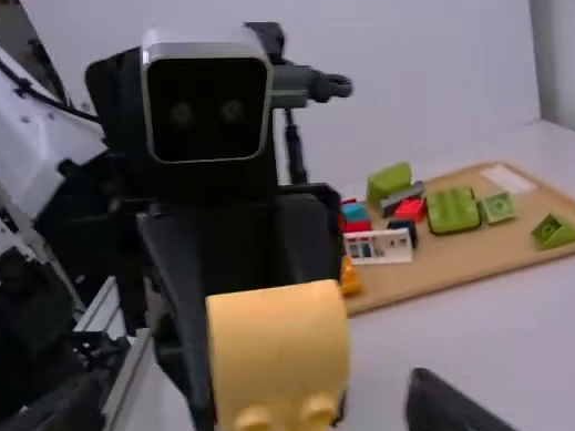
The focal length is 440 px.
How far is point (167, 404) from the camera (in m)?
0.464
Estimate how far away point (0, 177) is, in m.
0.276
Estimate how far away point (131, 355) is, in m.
0.539
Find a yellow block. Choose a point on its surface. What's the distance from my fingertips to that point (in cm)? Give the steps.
Where the fingertips would meet: at (253, 395), depth: about 9.5 cm
Yellow block: at (277, 338), depth: about 10.6 cm
Forward = object depth - fingertip depth = 10.6 - 9.5 = 1.1 cm
Right of the fingertips: about 0.6 cm
Down from the fingertips: about -1.0 cm
Straight-line distance = sqrt(forward^2 + right^2 + down^2) = sqrt(1.1^2 + 0.6^2 + (-1.0)^2) = 1.6 cm
